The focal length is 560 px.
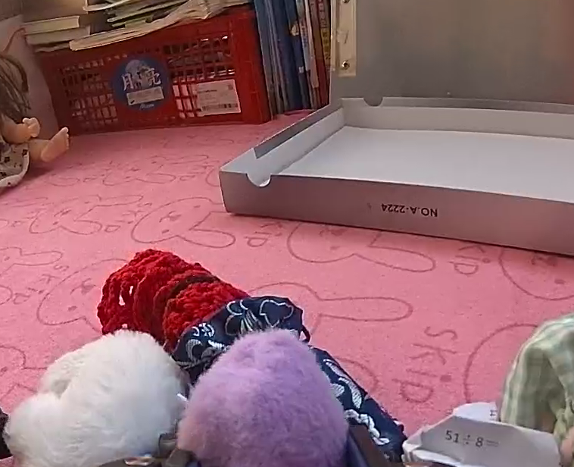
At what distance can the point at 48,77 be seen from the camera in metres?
0.808

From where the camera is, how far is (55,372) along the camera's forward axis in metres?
0.227

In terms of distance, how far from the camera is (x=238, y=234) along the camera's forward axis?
397mm

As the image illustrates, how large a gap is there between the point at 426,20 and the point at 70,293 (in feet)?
1.409

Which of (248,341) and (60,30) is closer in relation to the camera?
(248,341)

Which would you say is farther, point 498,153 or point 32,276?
point 498,153

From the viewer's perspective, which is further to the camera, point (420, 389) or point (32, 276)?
point (32, 276)

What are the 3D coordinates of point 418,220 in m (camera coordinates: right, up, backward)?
(0.082, 0.009, -0.347)

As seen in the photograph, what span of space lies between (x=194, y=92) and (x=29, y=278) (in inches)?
14.97

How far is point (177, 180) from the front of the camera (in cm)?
52.6

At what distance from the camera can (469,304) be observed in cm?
28.1

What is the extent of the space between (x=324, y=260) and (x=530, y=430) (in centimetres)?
19.8

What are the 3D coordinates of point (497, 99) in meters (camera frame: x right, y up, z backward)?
(0.206, 0.136, -0.522)

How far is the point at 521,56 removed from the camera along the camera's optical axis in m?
0.502

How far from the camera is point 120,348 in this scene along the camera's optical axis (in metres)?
0.217

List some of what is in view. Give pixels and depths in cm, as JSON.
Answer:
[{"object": "purple plush", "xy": [262, 449], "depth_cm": 10.6}]

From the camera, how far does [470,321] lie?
269 millimetres

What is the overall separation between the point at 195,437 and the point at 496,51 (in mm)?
513
